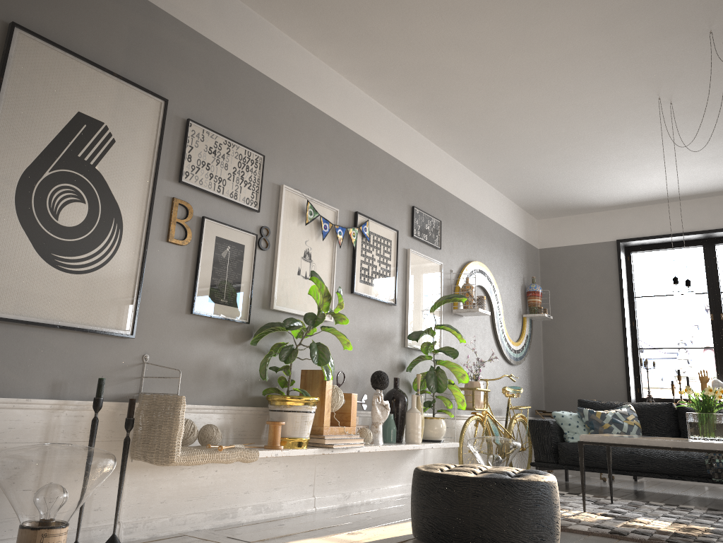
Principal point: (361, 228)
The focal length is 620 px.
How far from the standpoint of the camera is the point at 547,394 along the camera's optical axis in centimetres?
733

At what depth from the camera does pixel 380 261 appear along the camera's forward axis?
15.6 feet

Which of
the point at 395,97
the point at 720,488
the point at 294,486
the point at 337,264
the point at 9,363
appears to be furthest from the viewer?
the point at 720,488

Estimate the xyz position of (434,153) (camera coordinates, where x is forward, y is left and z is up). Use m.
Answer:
(5.80, -0.68, 0.70)

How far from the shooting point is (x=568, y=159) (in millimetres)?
6018

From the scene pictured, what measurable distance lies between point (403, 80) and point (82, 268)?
2801 millimetres

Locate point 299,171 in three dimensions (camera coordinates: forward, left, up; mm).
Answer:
(4134, 414, 379)

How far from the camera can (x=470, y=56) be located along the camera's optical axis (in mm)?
4357

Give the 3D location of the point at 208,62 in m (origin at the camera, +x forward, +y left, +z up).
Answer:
(3.58, 0.88, 0.95)

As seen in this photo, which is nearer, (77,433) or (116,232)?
(77,433)

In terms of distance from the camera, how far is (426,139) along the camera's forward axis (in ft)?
18.7

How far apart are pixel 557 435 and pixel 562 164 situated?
2.56m

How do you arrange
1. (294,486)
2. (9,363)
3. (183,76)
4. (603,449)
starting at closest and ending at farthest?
(9,363) → (183,76) → (294,486) → (603,449)

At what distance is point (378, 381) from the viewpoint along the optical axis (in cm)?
426

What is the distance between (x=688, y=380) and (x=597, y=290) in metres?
1.31

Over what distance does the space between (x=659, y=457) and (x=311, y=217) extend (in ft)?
11.4

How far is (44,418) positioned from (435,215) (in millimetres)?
3767

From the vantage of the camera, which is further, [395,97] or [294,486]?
[395,97]

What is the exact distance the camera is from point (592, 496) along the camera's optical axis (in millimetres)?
4988

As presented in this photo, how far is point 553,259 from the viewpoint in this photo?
25.2 feet

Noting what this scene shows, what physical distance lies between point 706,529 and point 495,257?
3390 millimetres

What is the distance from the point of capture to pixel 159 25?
10.9ft

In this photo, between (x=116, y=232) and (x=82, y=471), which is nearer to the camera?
(x=82, y=471)
